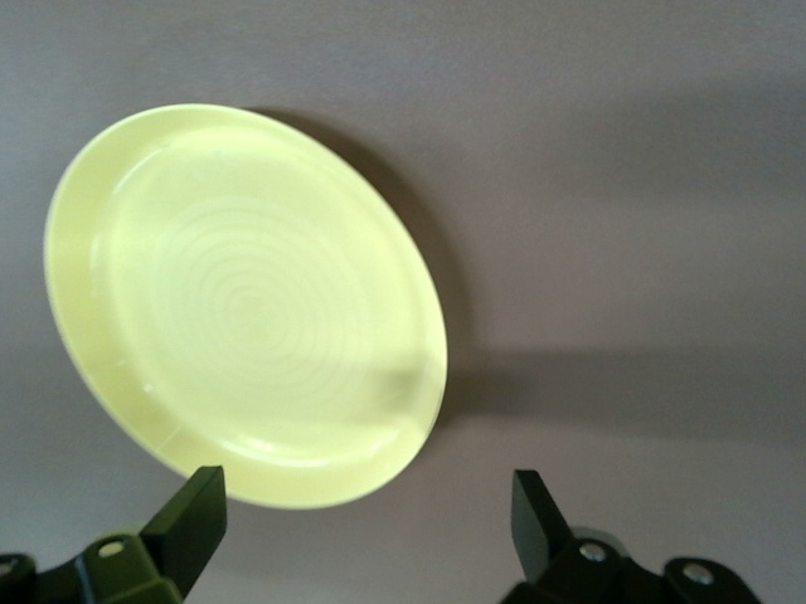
The horizontal offset in the image from the tool tip to the plate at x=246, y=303 is 5.9 centimeters left.
The forward offset of the plate from the gripper's fingertips along the gripper's pointing direction is 5.7 centimeters.
Aiming the end effector at the plate requires, in the camera image, a move up.
